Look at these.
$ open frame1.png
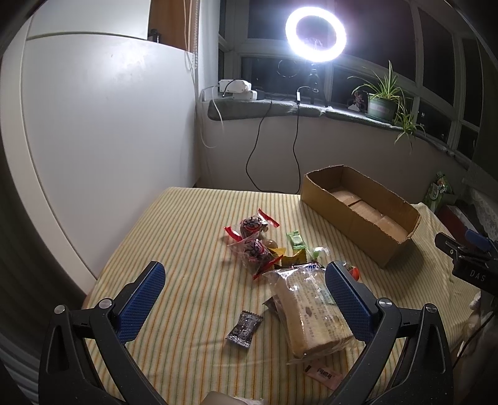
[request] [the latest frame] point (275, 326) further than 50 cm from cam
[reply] No
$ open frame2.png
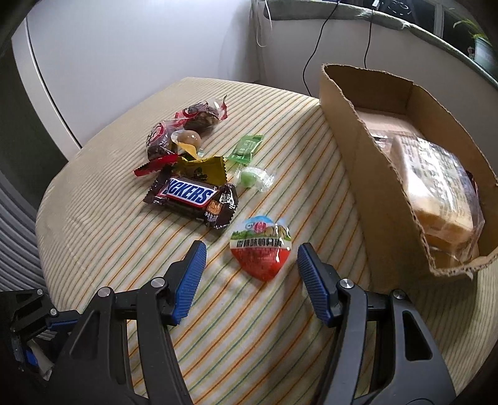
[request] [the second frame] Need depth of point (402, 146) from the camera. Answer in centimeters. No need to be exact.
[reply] 13 cm
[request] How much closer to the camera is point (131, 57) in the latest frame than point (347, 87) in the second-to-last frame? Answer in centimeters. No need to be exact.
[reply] 80 cm
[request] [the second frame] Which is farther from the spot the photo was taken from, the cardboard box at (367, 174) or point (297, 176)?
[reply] Point (297, 176)
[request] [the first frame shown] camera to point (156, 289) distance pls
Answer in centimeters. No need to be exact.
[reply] 9 cm
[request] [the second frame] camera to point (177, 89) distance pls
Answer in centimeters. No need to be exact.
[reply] 33 cm
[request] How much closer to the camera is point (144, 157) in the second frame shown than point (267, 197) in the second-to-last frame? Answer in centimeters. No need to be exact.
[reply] 24 cm
